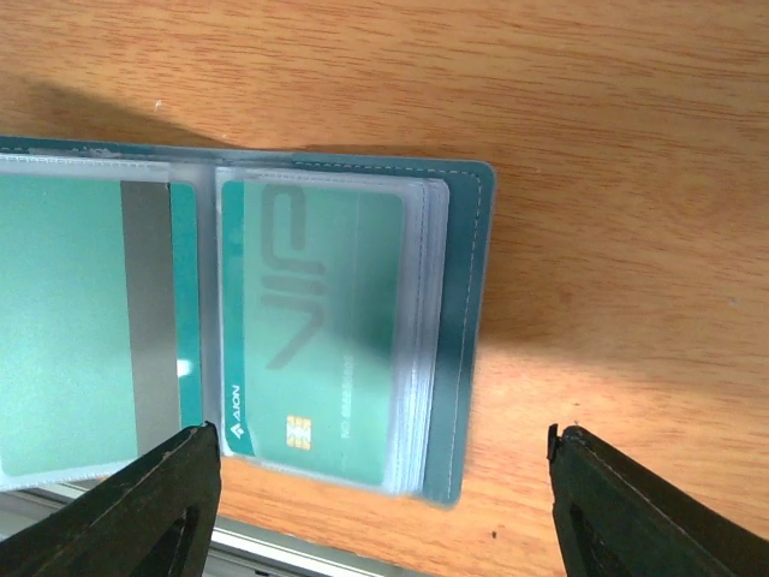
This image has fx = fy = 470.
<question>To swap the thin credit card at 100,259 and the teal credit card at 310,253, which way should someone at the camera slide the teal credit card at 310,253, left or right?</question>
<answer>left</answer>
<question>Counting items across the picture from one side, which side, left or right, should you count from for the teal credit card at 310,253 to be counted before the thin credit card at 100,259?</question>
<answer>right</answer>
